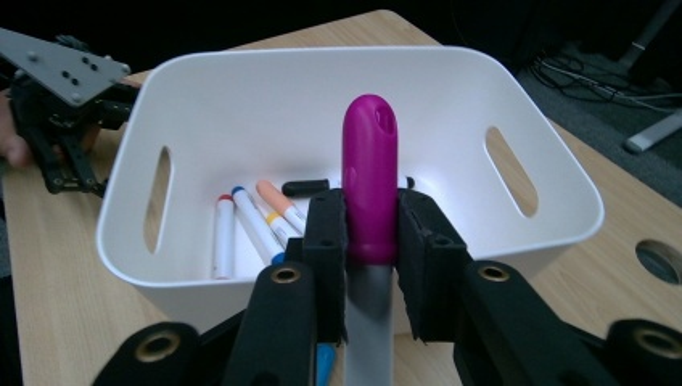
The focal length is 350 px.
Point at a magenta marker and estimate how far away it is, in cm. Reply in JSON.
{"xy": [370, 126], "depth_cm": 9.6}
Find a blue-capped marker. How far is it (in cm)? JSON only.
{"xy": [261, 235], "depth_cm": 32.0}
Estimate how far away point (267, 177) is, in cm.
35.4
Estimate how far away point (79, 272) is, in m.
0.298
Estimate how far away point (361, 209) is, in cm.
9.6
